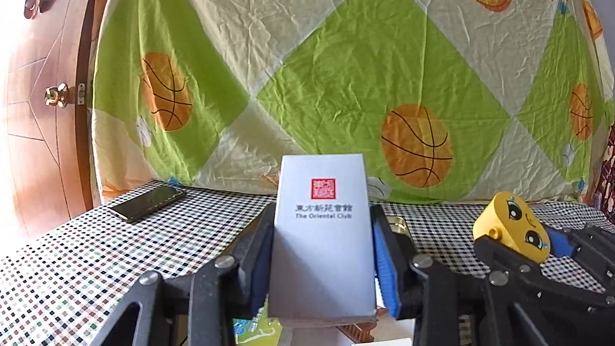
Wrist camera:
If I push the dark phone from its left side, will it move away from the centre or toward the centre of the photo? toward the centre
If the photo were rotated 360 degrees, which side would the dark phone end up on, left or right? left
